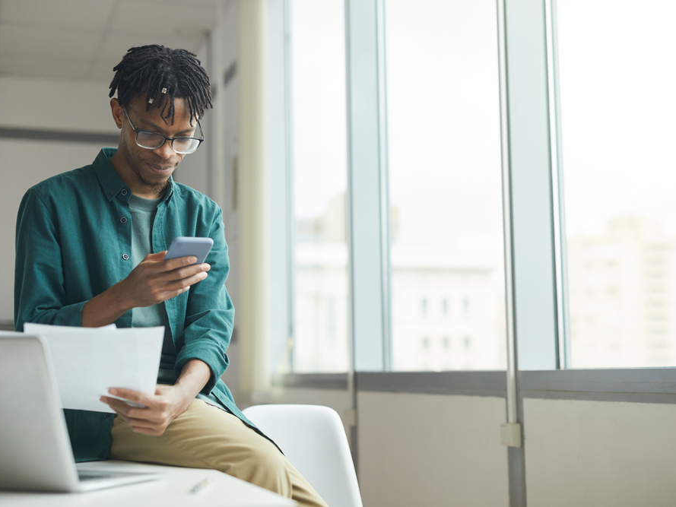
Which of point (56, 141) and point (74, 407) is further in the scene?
point (56, 141)

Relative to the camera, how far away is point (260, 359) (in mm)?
3616

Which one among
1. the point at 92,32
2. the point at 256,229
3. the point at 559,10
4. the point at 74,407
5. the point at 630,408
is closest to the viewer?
the point at 74,407

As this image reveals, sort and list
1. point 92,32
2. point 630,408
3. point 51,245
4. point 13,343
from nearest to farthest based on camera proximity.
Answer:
point 13,343 → point 51,245 → point 630,408 → point 92,32

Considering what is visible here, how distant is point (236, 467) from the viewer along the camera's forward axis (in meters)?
1.05

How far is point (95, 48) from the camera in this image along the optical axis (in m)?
5.07

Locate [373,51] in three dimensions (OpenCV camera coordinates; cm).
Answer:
(16, -88, 300)

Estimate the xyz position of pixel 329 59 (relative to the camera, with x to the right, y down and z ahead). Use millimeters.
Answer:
(-43, -1012, 3607)

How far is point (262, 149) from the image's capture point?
3702 millimetres

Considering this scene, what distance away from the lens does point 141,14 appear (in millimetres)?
4559

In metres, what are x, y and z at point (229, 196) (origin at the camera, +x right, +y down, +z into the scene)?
(-0.67, -0.35, 4.29)

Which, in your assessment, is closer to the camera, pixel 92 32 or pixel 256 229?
pixel 256 229

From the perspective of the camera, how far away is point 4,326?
5308 mm

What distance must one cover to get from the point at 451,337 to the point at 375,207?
2.22 feet

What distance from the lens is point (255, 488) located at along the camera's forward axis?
2.57 ft

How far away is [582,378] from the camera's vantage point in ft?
5.50

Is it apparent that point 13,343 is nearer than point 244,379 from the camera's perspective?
Yes

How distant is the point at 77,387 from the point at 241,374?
9.14 ft

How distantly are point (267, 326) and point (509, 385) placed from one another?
75.2 inches

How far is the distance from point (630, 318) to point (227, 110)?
321cm

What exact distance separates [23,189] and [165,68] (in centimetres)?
475

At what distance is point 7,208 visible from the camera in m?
5.44

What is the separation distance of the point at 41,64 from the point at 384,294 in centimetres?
385
